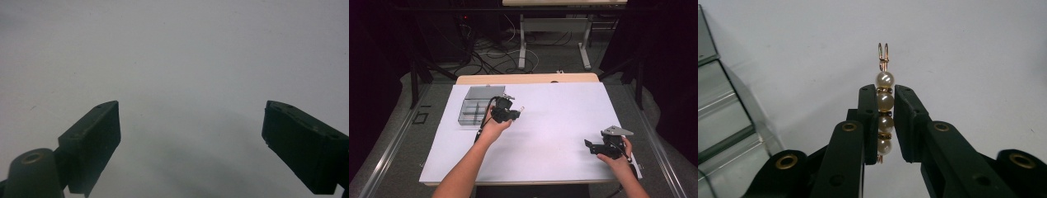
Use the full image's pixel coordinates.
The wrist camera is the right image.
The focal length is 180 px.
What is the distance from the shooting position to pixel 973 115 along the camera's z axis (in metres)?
0.211

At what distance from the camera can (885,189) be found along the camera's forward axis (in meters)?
0.168

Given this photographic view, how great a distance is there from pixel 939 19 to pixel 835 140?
26.8cm

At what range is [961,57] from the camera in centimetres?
24.3

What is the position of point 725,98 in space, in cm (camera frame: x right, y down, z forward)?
(-14.8, -0.1, 17.9)

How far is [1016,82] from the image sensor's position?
0.241 m

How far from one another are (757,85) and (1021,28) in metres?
0.390

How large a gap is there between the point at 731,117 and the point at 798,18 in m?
0.143

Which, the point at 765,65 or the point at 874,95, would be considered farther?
the point at 765,65

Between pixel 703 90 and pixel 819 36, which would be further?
pixel 819 36

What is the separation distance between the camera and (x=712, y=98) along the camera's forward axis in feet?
0.577

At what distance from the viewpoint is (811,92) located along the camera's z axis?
195mm

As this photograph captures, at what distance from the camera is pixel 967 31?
0.266m

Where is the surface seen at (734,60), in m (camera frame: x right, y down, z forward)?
(-0.155, -0.043, 0.198)

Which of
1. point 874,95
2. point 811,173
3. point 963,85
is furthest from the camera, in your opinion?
point 963,85

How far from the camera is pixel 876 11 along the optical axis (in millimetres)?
256

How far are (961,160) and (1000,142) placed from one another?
7.50 inches
